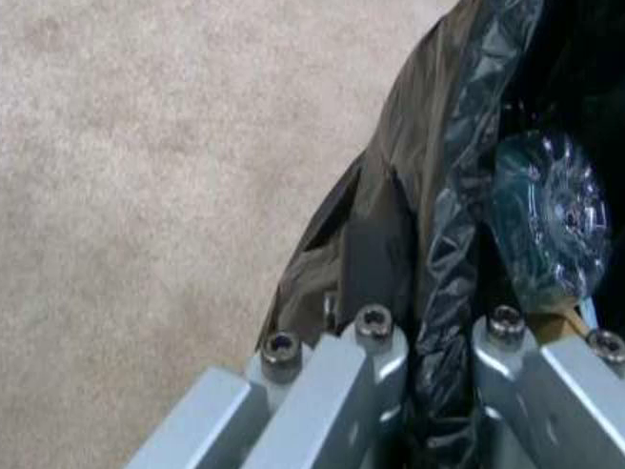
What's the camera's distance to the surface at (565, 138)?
Approximately 17.8 centimeters.

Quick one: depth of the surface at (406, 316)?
I'd estimate 10.0 centimeters.

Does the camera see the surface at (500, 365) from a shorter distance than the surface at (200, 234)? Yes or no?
yes

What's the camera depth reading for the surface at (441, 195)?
That's 9.5 centimeters.

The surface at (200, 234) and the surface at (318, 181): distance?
Around 19.3 centimeters.

